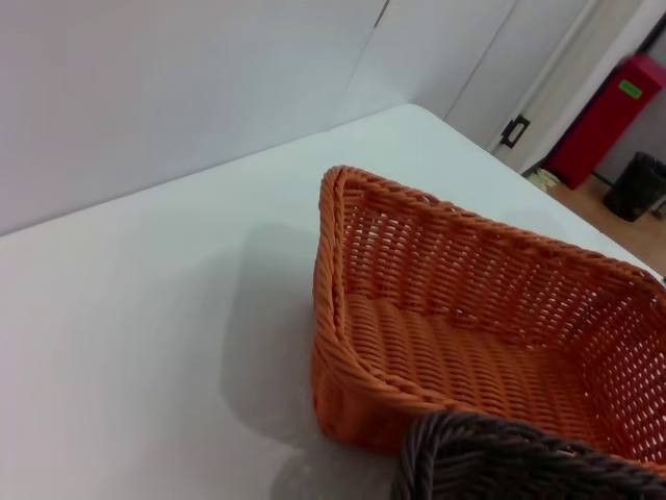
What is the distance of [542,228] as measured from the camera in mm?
734

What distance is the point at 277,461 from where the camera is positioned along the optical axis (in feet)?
1.186

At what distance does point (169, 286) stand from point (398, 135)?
414 mm

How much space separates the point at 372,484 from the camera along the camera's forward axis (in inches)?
14.83

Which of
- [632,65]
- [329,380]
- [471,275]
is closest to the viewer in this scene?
[329,380]

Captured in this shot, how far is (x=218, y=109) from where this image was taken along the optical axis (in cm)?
48.1

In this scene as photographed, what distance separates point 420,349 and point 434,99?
1.729ft

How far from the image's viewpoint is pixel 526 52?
3.566ft

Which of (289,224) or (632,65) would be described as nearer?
(289,224)

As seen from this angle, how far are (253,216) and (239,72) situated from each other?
0.375ft

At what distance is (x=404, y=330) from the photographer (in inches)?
18.32

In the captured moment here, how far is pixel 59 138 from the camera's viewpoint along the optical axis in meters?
0.369

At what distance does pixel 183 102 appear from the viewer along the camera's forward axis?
17.28 inches

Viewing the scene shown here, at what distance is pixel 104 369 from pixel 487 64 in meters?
0.781

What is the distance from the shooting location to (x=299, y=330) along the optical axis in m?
0.444

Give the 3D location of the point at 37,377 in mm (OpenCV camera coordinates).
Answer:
(-152, 66, 338)

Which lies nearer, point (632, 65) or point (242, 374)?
point (242, 374)

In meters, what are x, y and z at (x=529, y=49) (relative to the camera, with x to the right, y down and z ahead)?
(0.343, -0.344, 1.082)

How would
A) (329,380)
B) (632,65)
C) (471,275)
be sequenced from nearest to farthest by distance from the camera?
(329,380) < (471,275) < (632,65)

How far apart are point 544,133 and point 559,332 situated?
1.806 metres

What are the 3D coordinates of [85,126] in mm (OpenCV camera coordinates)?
(-142, -75, 379)

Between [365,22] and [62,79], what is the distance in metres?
0.308

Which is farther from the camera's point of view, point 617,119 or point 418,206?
point 617,119
